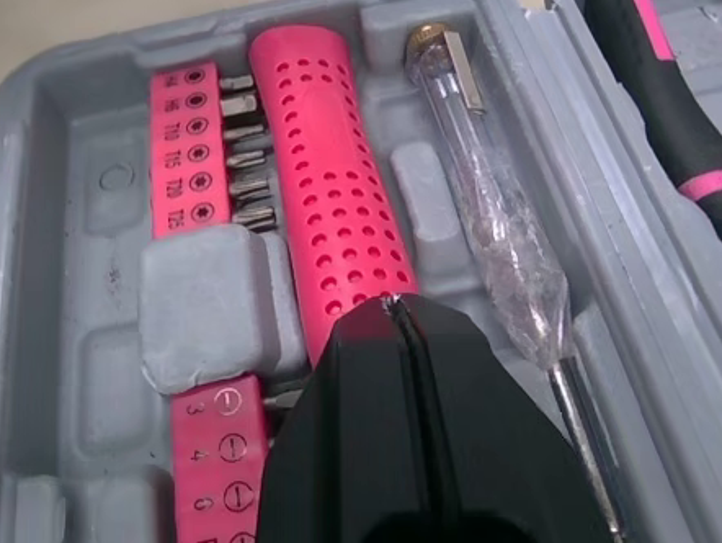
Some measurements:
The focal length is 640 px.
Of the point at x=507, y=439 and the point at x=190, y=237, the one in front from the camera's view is the point at x=507, y=439.
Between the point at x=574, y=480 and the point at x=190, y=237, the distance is 8.8 cm.
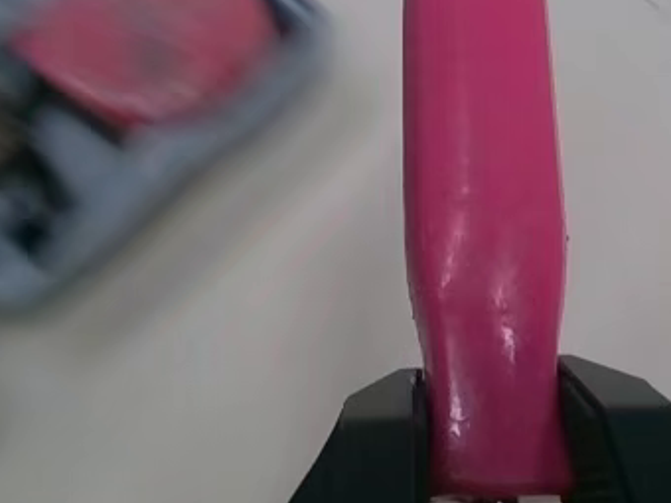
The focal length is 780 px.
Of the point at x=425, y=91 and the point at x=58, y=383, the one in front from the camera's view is the point at x=425, y=91.
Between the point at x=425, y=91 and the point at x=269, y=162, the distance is 10.9 cm.
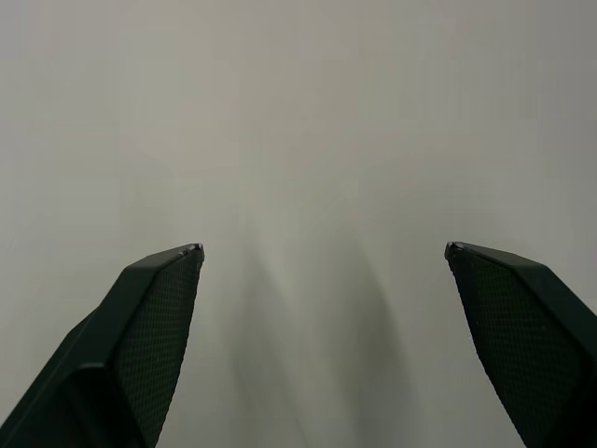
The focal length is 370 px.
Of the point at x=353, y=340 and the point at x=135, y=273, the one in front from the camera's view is the point at x=135, y=273.
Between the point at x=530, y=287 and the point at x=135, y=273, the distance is 7.4 cm.
